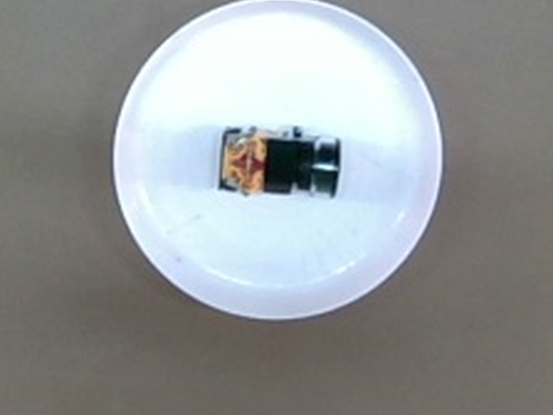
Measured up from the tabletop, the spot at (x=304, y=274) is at 0 mm.
